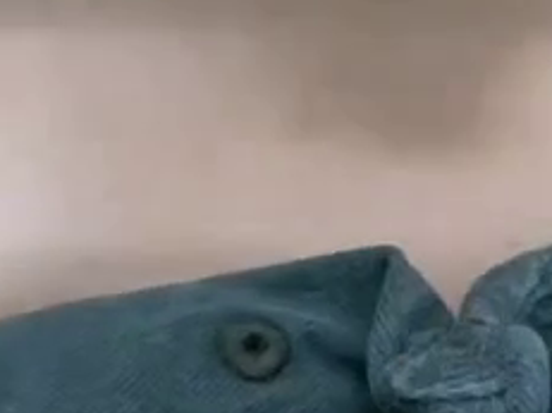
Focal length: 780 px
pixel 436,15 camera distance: 9.3cm
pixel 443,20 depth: 9.3cm
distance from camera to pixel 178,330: 10.2cm
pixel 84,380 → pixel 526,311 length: 5.7cm
